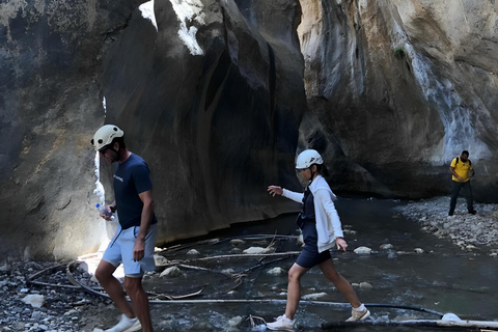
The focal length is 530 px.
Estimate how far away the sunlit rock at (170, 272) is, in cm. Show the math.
Opposite edges: (159, 276), (181, 271)
Actual span ≈ 31.5 cm
Span in the image = sqrt((181 - 159)^2 + (276 - 271)^2) = 23 px
Distance = focal length * actual span / span in the image = 530 * 31.5 / 23 = 725.9 cm
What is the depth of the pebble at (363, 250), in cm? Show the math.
Opposite edges: (353, 250), (371, 250)
Actual span ≈ 31.1 cm
Span in the image = 371 - 353 = 18 px
Distance = focal length * actual span / span in the image = 530 * 31.1 / 18 = 915.7 cm
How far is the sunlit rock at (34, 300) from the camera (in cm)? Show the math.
Opposite edges: (21, 299), (44, 302)
Actual span ≈ 23.9 cm
Span in the image = sqrt((44 - 21)^2 + (302 - 299)^2) = 23 px
Distance = focal length * actual span / span in the image = 530 * 23.9 / 23 = 550.7 cm
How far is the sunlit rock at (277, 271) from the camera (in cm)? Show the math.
Opposite edges: (266, 272), (285, 271)
Actual span ≈ 26.9 cm
Span in the image = sqrt((285 - 266)^2 + (272 - 271)^2) = 19 px
Distance = focal length * actual span / span in the image = 530 * 26.9 / 19 = 750.4 cm
